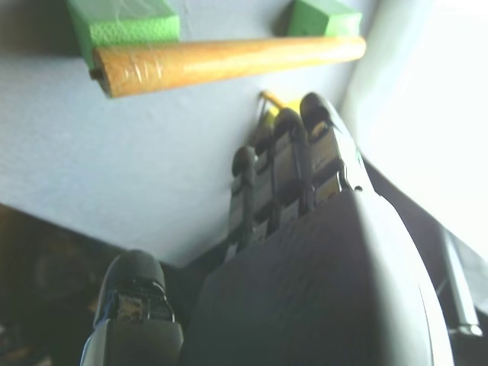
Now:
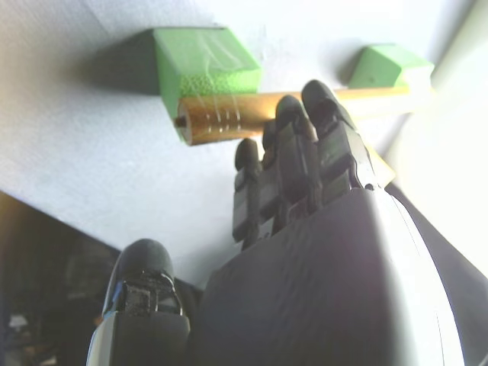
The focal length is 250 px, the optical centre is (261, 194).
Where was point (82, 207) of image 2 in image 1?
[22, 186]
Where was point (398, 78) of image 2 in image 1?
[328, 26]
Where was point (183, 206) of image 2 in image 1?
[134, 177]
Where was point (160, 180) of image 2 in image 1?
[102, 151]
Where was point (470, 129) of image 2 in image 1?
[404, 78]
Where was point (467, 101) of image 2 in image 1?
[400, 52]
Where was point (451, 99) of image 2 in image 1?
[385, 51]
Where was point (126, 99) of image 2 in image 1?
[47, 63]
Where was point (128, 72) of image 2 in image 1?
[43, 32]
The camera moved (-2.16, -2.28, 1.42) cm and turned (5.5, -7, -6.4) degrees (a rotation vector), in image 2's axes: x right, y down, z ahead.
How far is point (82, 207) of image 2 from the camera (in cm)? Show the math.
Match in image 1: (22, 186)
Lens distortion: small
With the camera's turn undone = (22, 186) rotated by (-5.5, 7, 6.4) degrees = (76, 187)
Parallax in y = 187 - 207 = -20 px
Pixels from centre = 187 - 194 = -7 px
Depth = (focal length · move down - pixels from centre · move ahead) / parallax = (250 · (-2.28) - (-7) · 1.42) / (-20) = (-570 - (-9.94)) / (-20) = -560.06 / (-20) = 28.0 cm
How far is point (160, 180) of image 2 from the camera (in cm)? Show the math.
Match in image 1: (102, 151)
Lens distortion: small
With the camera's turn undone = (102, 151) rotated by (-5.5, 7, 6.4) degrees = (148, 163)
Parallax in y = 163 - 180 = -17 px
Pixels from centre = 163 - 194 = -31 px
Depth = (focal length · move down - pixels from centre · move ahead) / parallax = (250 · (-2.28) - (-31) · 1.42) / (-17) = (-570 - (-44.02)) / (-17) = -525.98 / (-17) = 30.9 cm
